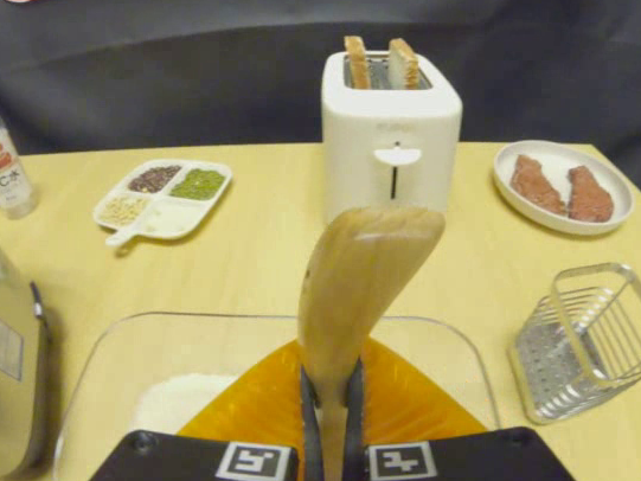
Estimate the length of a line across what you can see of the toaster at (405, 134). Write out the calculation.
Physical size ~ 12.1 cm
Edges: (322, 136), (458, 133)
Apparent size = sqrt((458 - 322)**2 + (136 - 133)**2) = 136 px
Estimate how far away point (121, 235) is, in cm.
39.0
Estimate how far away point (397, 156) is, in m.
0.314
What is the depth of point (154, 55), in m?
0.582
